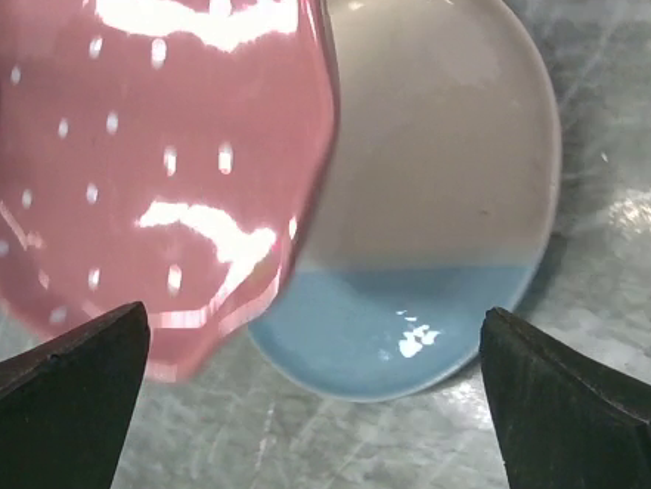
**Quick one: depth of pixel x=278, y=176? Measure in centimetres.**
Roughly 17.2 centimetres.

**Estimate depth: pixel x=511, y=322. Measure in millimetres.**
128 millimetres, roughly.

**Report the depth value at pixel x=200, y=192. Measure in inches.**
Pixel x=200, y=192 sits about 7.7 inches away.

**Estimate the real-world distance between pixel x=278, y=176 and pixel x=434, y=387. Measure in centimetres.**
Around 13.4 centimetres.

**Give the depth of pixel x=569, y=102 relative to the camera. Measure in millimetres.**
About 225 millimetres from the camera.

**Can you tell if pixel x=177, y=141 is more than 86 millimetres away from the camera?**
Yes

